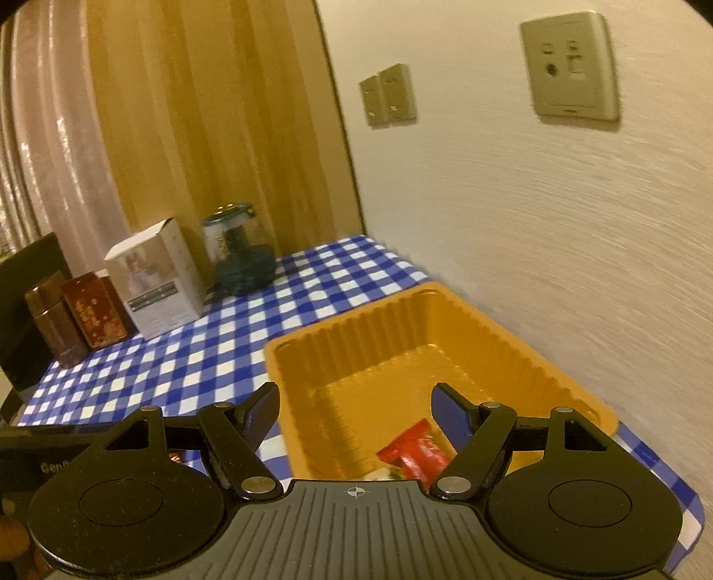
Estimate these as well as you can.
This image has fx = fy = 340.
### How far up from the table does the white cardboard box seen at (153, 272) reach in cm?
I'd say 17.7 cm.

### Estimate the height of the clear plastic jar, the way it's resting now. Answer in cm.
I'd say 15.7 cm.

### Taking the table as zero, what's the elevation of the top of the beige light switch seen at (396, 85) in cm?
It reaches 32.6 cm.

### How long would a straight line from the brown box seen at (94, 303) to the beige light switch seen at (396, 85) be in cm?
Around 66.5 cm.

